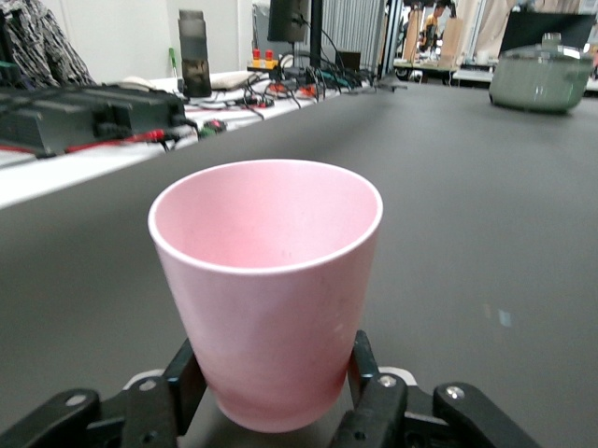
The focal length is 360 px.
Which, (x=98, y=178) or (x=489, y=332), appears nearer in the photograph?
(x=489, y=332)

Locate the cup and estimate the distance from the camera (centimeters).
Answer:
(271,280), 8.0 centimeters

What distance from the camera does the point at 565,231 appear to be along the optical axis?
352 mm

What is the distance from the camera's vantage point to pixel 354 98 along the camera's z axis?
108.2cm

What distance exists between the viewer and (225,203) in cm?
13.7

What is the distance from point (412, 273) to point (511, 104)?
3.304ft

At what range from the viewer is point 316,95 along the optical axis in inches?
42.49

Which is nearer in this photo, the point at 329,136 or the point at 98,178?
the point at 98,178

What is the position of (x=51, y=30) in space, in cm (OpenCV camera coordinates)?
(-92.2, -72.9, 132.5)

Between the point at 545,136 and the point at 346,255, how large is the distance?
834 mm

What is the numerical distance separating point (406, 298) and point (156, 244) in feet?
0.638

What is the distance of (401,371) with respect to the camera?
5.96 inches

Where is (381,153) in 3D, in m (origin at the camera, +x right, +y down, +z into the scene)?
(0.123, -0.116, 0.561)

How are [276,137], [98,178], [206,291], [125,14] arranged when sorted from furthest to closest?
1. [125,14]
2. [276,137]
3. [98,178]
4. [206,291]

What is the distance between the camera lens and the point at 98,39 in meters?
2.146

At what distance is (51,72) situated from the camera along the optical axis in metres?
1.351

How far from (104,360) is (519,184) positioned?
49.2cm

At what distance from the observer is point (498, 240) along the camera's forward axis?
327mm
